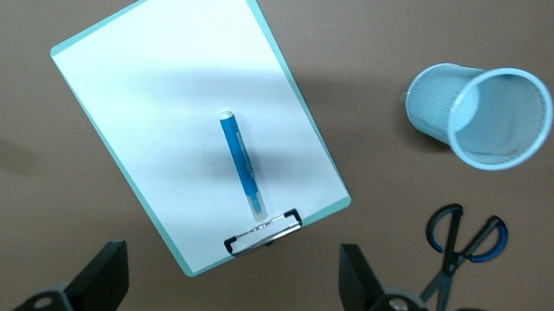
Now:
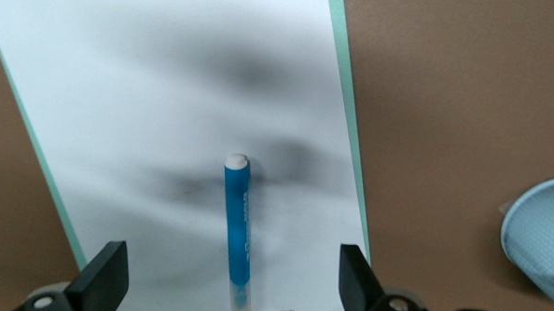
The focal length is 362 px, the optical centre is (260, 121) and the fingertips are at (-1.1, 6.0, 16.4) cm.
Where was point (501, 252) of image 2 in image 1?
[411, 126]
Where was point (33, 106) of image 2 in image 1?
[103, 126]
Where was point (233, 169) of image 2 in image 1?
[224, 119]
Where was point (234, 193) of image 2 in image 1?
[230, 134]
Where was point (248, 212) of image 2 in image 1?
[244, 145]
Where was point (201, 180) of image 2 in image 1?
[210, 134]
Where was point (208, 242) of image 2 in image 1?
[226, 175]
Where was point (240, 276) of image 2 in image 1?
[250, 188]
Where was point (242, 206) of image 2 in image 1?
[237, 141]
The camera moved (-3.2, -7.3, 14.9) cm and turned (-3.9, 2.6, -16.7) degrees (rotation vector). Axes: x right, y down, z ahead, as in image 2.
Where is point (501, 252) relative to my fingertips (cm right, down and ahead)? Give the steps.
In image 1: (411, 126)
Lens distortion: small
Corrected for the turn = (411, 126) rotated by (3.9, -2.6, 16.7) degrees = (388, 142)
Parallax in x = 388 − 501 = -113 px
Pixels from centre = 388 − 260 = 128 px
Depth = (focal length × move right − pixels from centre × move ahead) ÷ parallax = (362 × (-3.2) − 128 × 14.9) ÷ (-113) = (-1158.4 − 1907.2) ÷ (-113) = -3065.6 ÷ (-113) = 27.1 cm
Right of the camera ≈ 18.2 cm
Down from the camera ≈ 10.0 cm
Offset = (right, down, depth) − fingertips = (18.2, 10.0, 27.1) − (-1.1, 6.0, 16.4) = (19.3, 4.0, 10.7) cm
Would closing now pinch that exact spot? no
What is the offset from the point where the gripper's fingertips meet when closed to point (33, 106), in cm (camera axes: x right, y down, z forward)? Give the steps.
In image 1: (103, 126)
Lens distortion: small
Corrected for the turn = (103, 126) rotated by (3.9, -2.6, 16.7) degrees = (91, 53)
Parallax in x = 91 − 33 = 58 px
Pixels from centre = 91 − 260 = -169 px
Depth = (focal length × move right − pixels from centre × move ahead) ÷ parallax = (362 × (-3.2) − (-169) × 14.9) ÷ 58 = (-1158.4 − (-2518.1)) ÷ 58 = 1359.7 ÷ 58 = 23.4 cm
Right of the camera ≈ -14.9 cm
Down from the camera ≈ -1.0 cm
Offset = (right, down, depth) − fingertips = (-14.9, -1.0, 23.4) − (-1.1, 6.0, 16.4) = (-13.8, -7.0, 7.0) cm
Would closing now pinch that exact spot? no
